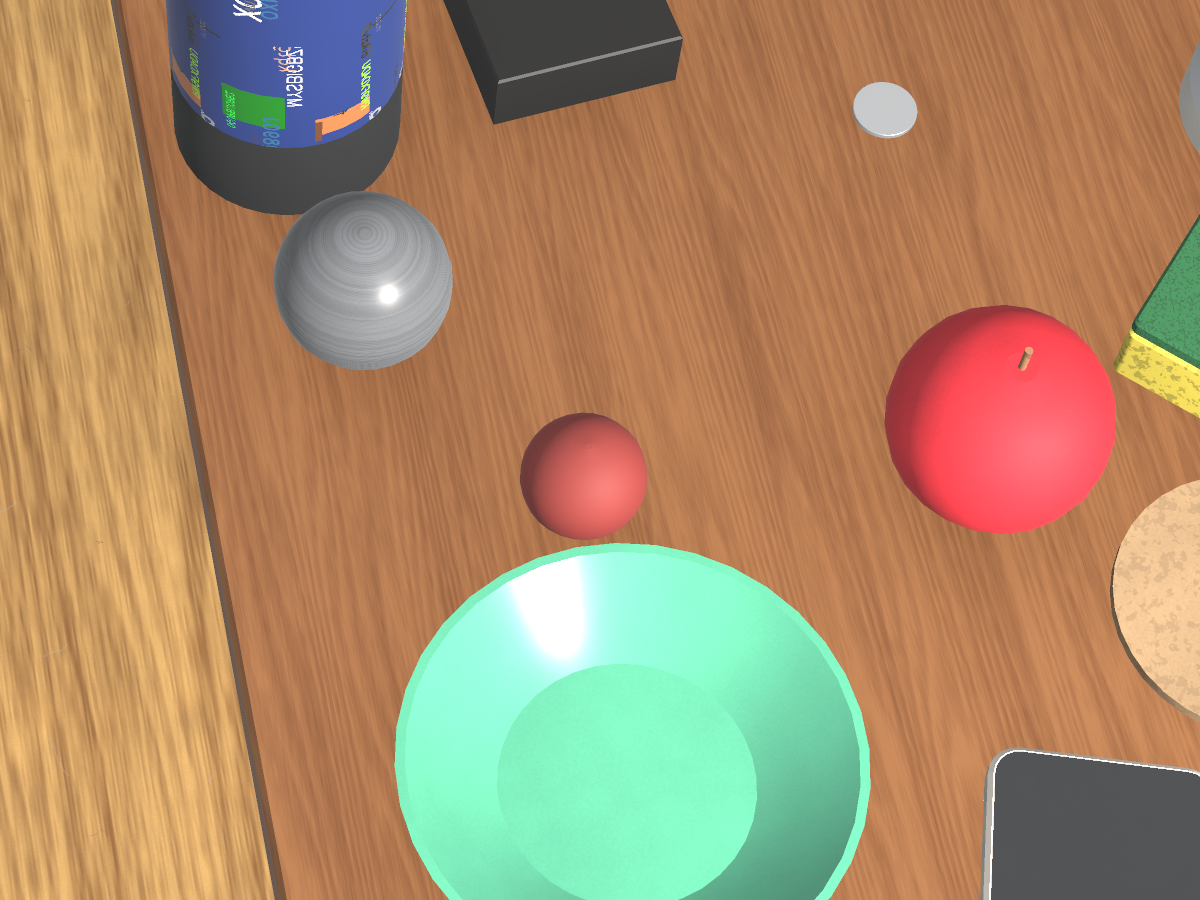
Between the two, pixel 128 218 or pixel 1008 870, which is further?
pixel 128 218

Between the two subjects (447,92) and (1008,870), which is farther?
(447,92)

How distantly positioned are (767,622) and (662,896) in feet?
0.296

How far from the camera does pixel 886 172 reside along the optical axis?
103.0 centimetres

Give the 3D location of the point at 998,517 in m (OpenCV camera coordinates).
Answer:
(0.123, 0.021, 0.931)

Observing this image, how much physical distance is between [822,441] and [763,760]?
117 millimetres

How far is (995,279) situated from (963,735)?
167 millimetres

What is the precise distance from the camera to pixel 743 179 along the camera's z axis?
40.29 inches

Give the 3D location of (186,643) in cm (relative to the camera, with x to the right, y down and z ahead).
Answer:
(-23.6, 11.0, 172.2)

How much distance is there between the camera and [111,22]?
1.919 m

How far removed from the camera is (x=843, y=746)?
90.5 centimetres

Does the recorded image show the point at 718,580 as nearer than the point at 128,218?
Yes

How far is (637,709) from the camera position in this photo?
92.3cm

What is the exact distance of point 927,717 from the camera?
93.5cm

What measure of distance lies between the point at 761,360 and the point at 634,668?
4.79 inches

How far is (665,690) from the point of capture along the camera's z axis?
0.927m

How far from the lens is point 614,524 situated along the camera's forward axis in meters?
0.932
